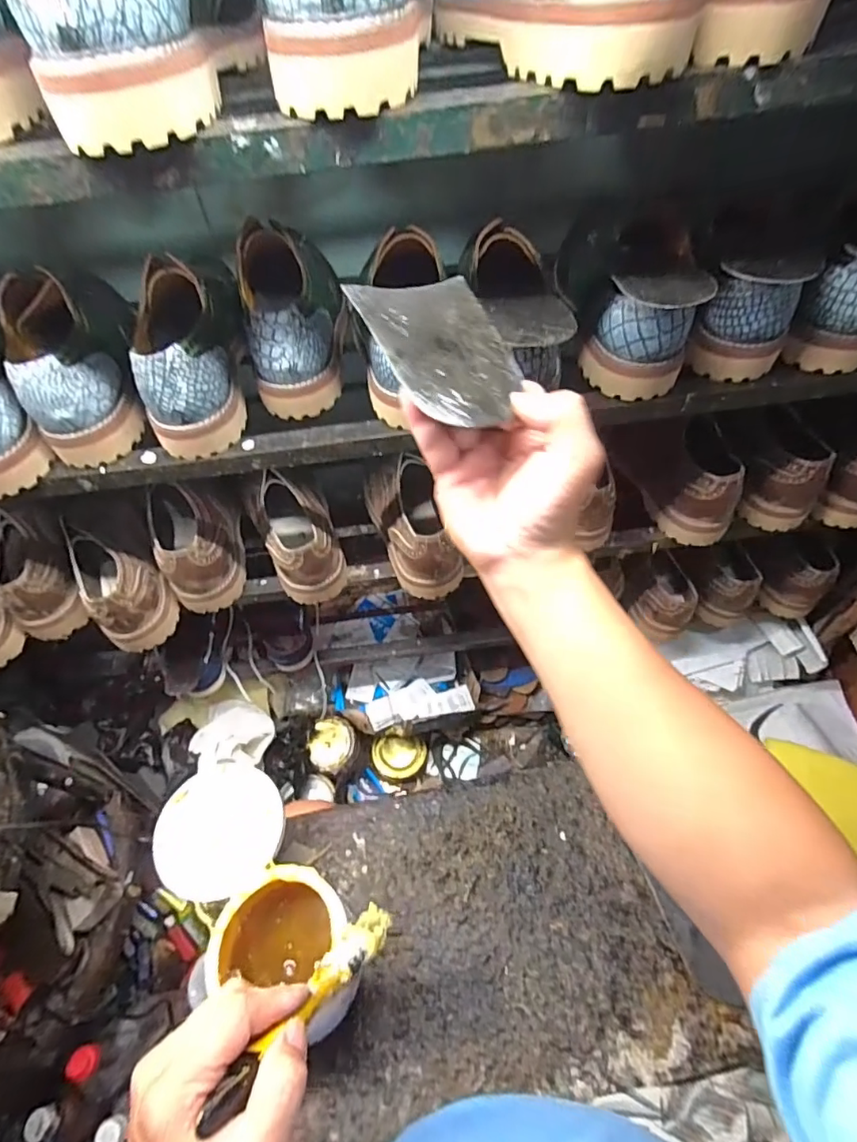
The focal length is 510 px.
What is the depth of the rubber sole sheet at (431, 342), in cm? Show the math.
Edges: (342, 286), (510, 422)
Actual size parallel to the image plane ≈ 13.0 cm
Apparent size = √((510 − 342)² + (422 − 286)²) = 216 px
Depth = focal length × actual size ÷ apparent size = 510 × 13.0 ÷ 216 = 30.7 cm
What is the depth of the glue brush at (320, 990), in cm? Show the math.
Edges: (387, 911), (196, 1131)
Actual size parallel to the image plane ≈ 17.9 cm
Apparent size = √((387 − 196)² + (1131 − 911)²) = 291 px
Depth = focal length × actual size ÷ apparent size = 510 × 17.9 ÷ 291 = 31.4 cm
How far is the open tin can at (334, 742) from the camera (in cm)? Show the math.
Edges: (332, 716), (332, 777)
Actual size parallel to the image plane ≈ 11.8 cm
Apparent size = 777 − 716 = 61 px
Depth = focal length × actual size ÷ apparent size = 510 × 11.8 ÷ 61 = 98.7 cm
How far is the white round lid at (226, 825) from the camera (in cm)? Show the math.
Edges: (220, 765), (219, 902)
Actual size parallel to the image plane ≈ 12.2 cm
Apparent size = √((220 − 219)² + (902 − 765)²) = 137 px
Depth = focal length × actual size ÷ apparent size = 510 × 12.2 ÷ 137 = 45.4 cm
